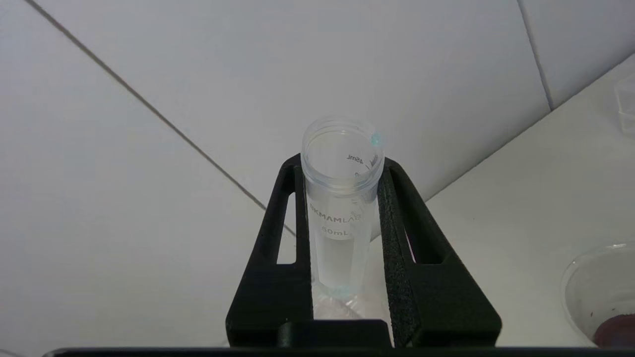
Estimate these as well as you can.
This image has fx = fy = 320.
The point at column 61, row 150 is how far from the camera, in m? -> The point at column 61, row 150 sits about 0.340m away.
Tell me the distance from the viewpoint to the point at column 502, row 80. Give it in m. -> The depth is 0.419m.
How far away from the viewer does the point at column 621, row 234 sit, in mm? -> About 310mm.
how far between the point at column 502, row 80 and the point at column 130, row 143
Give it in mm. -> Close to 466mm.
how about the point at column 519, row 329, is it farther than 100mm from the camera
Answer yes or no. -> yes
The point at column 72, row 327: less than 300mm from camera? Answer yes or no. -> no
